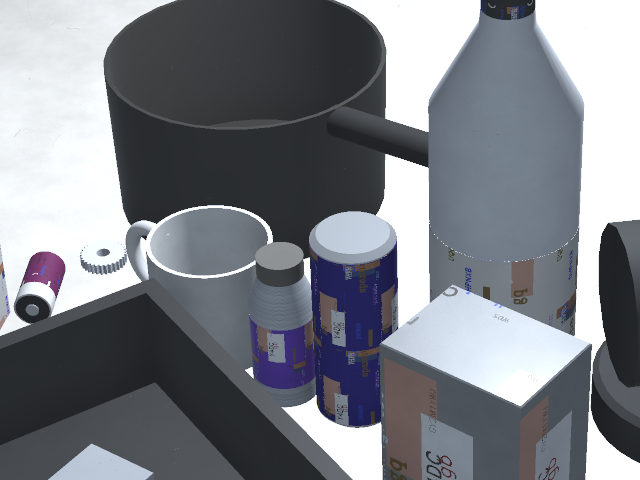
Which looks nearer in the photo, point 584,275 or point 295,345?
point 295,345

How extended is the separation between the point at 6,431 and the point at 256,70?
1.335 ft

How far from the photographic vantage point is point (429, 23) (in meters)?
1.734

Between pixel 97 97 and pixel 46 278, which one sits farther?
pixel 97 97

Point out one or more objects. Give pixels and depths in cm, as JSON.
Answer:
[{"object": "gear", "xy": [103, 257], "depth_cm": 145.9}, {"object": "bottle", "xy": [507, 169], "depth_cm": 114.9}]

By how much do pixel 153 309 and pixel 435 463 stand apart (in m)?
0.252

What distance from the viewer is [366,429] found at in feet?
4.290

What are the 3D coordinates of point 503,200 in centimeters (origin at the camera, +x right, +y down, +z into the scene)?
(10.2, -2.2, 116.1)

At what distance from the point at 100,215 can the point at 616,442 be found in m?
0.442

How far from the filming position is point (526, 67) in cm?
113.7

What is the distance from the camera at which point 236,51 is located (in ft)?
5.173

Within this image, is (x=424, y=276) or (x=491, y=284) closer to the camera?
(x=491, y=284)

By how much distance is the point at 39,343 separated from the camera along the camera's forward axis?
4.203 feet

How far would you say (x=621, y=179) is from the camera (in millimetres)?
1530

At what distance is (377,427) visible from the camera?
1.309 meters

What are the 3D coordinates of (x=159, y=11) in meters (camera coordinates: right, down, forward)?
(-0.118, -0.168, 1.531)

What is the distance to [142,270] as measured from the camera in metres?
1.408

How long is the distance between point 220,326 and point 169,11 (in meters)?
0.305
